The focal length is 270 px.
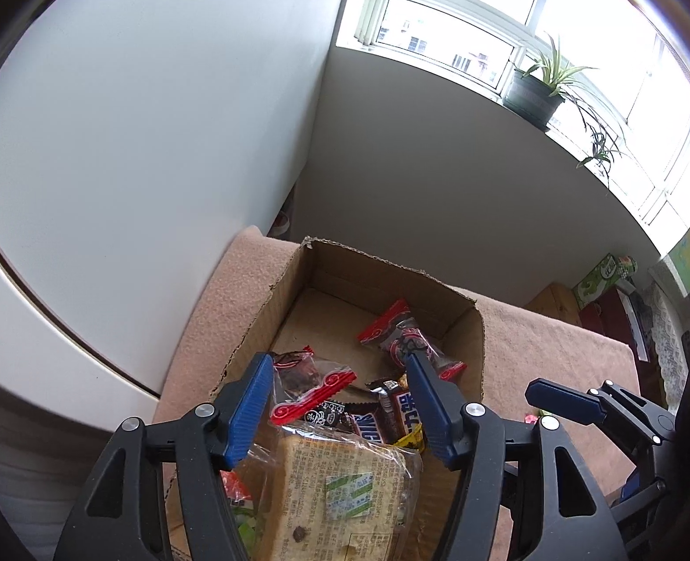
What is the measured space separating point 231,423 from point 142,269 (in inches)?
5.08

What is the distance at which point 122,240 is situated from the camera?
0.364 feet

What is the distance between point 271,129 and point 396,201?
449mm

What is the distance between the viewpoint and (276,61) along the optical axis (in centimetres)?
22.6

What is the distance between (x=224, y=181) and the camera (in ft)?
0.76

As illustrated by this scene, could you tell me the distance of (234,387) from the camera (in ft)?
0.28

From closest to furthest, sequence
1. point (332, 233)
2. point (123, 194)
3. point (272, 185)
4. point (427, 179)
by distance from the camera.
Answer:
point (123, 194), point (272, 185), point (427, 179), point (332, 233)

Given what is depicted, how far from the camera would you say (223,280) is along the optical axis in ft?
0.82

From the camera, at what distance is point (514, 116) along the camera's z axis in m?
0.45

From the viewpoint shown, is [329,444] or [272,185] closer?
[329,444]

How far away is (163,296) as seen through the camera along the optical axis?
17.1cm

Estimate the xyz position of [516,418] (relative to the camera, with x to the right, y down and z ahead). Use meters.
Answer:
(0.185, 0.146, 0.218)

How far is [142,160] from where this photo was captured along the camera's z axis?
0.11 m

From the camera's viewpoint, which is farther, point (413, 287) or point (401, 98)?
point (401, 98)

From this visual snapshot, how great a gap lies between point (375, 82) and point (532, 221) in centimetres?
57.8

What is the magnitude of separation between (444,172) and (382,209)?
201 millimetres

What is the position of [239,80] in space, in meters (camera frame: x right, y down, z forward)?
(-0.091, -0.177, 0.176)
